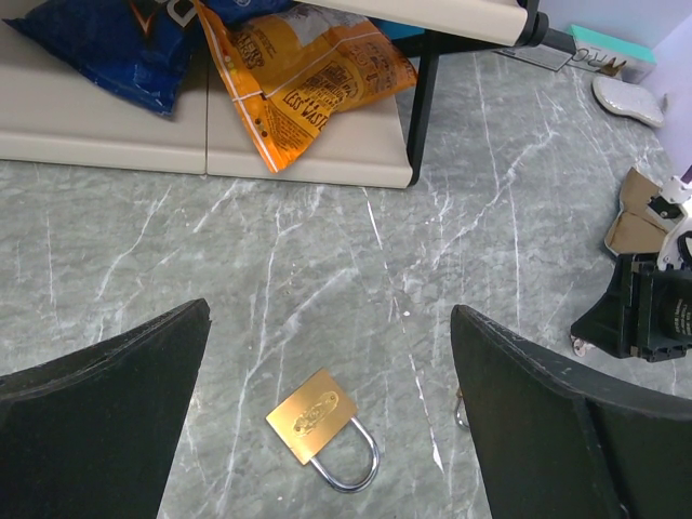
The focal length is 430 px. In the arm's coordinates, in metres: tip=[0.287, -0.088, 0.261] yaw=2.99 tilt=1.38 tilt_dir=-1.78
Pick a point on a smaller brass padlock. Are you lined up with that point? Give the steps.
Smaller brass padlock: at (310, 416)
Spot straight below the gripper: (249, 414)
Error right in the image ~ 0.051 m
Error up in the image ~ 0.000 m
Image right, in the arm's axes = (cos(yaw), sin(yaw)) = (cos(2.99), sin(2.99)) = (-0.989, 0.151)
Image up, in the arm's axes = (-sin(yaw), cos(yaw)) = (-0.151, -0.989)
Move = error right * image right + error up * image up = 0.051 * (-0.989, 0.151) + 0.000 * (-0.151, -0.989) = (-0.050, 0.008) m
Target = tip + move = (0.287, -0.088) + (-0.050, 0.008) = (0.237, -0.080) m
Distance to move = sqrt((-0.050)**2 + 0.008**2) = 0.051 m
Lined up (within 0.02 m)? 0.051 >= 0.02, so no
